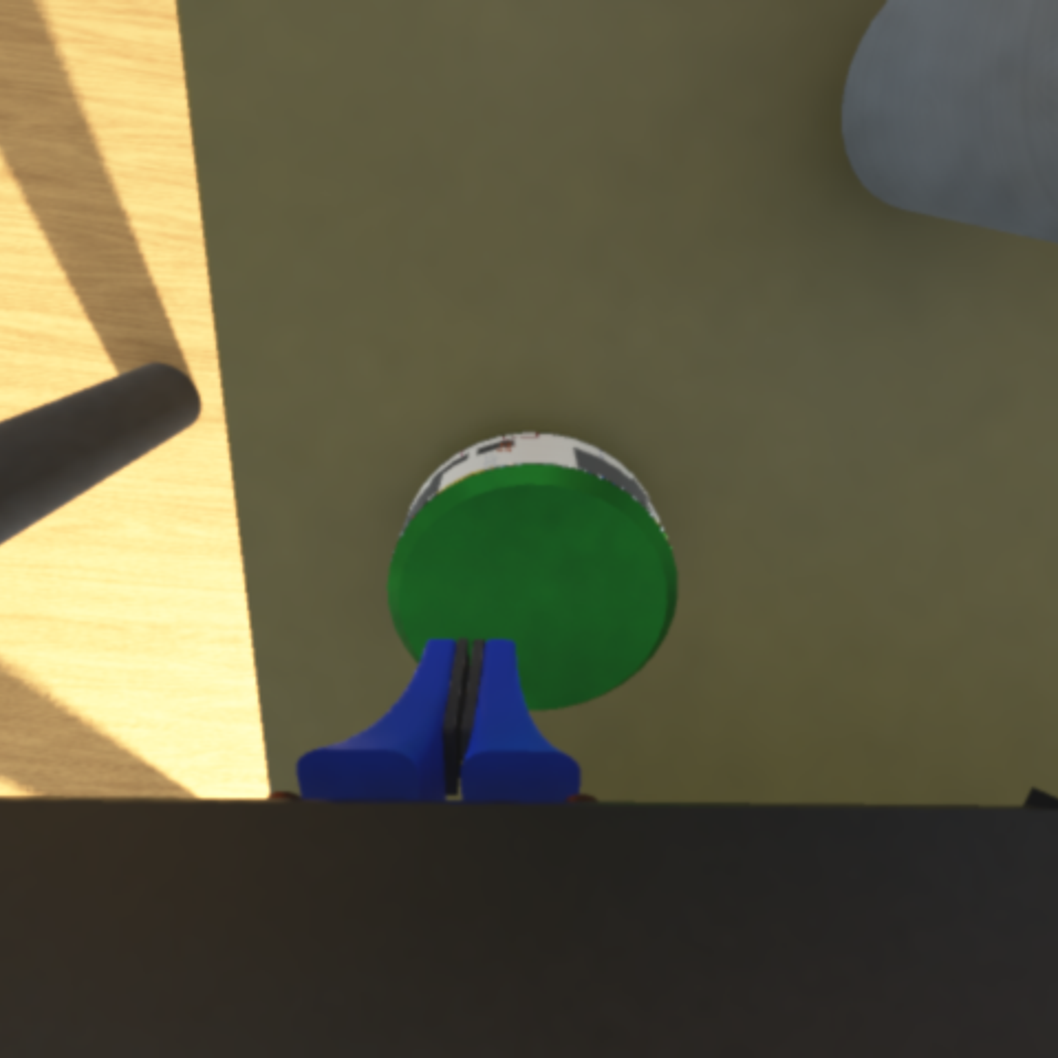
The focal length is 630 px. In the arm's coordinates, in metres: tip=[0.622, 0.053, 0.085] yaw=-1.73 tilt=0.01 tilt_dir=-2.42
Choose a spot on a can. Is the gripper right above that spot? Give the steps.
Can: at (536, 565)
Spot straight below the gripper: (486, 543)
Offset right in the picture ≈ 0.013 m
Offset up in the picture ≈ -0.007 m
Picture right, in the arm's axes = (cos(yaw), sin(yaw)) = (cos(-1.73), sin(-1.73)) = (-0.159, -0.987)
Picture up, in the arm's axes = (-sin(yaw), cos(yaw)) = (0.987, -0.159)
Move = offset right · picture right + offset up · picture up = 0.013 · (-0.159, -0.987) + (-0.007) · (0.987, -0.159) = (-0.009, -0.012) m
Target = tip + move = (0.622, 0.053) + (-0.009, -0.012) = (0.613, 0.041) m
Length of the move = √((-0.009)² + (-0.012)²) = 0.015 m
Lined up (within 0.02 m)? 0.015 < 0.02, so yes
